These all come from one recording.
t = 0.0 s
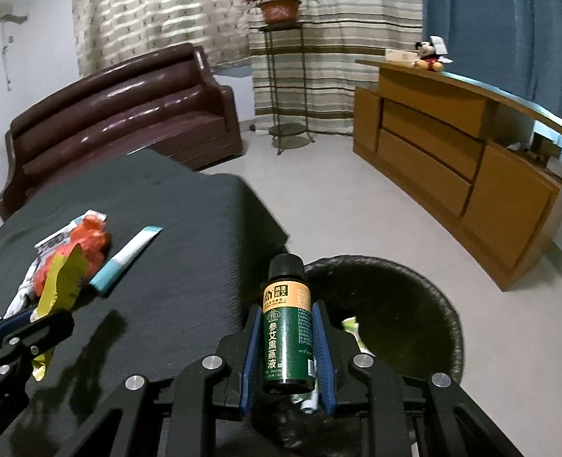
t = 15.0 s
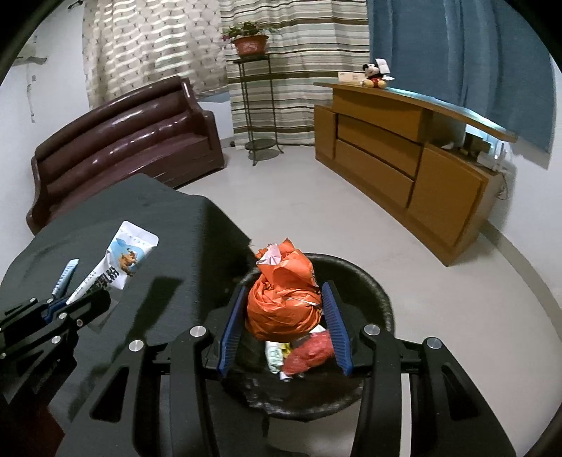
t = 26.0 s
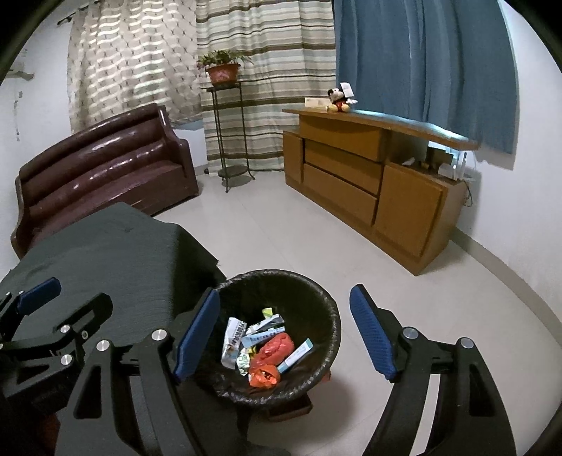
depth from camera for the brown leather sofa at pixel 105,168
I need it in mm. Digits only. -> 1383
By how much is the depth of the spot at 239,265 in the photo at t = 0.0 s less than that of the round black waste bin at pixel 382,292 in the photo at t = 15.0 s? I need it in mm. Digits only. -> 67
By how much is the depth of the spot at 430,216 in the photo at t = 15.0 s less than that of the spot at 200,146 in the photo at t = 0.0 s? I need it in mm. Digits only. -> 774
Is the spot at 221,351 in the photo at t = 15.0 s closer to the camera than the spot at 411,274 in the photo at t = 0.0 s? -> Yes
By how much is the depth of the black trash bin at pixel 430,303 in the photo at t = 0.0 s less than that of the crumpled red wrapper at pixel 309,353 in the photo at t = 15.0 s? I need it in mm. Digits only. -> 36
